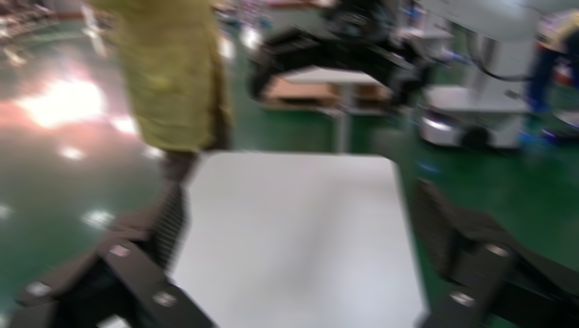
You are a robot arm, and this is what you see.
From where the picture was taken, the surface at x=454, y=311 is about 0.082 meters away.
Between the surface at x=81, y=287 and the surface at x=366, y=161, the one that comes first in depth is the surface at x=81, y=287.
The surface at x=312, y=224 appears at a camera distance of 0.730 meters.
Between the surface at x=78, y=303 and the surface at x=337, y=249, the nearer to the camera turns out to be the surface at x=78, y=303.
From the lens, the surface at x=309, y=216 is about 0.749 meters away.
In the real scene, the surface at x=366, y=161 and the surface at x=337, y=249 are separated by 0.330 meters, point to point.
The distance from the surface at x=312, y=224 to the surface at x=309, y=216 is 0.023 meters.
